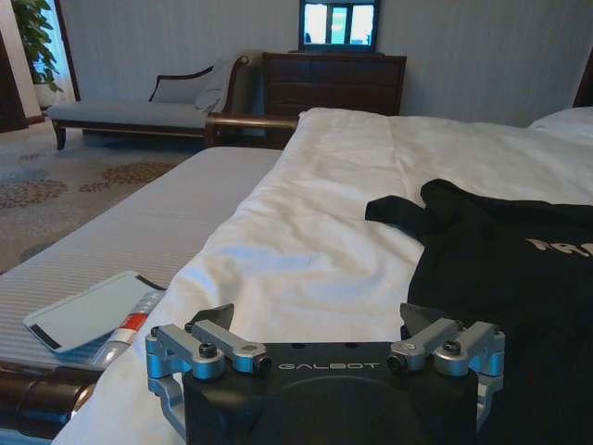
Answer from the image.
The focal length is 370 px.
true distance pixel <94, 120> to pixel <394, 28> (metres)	2.75
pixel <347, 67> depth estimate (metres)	2.93
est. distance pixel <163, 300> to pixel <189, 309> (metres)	0.05
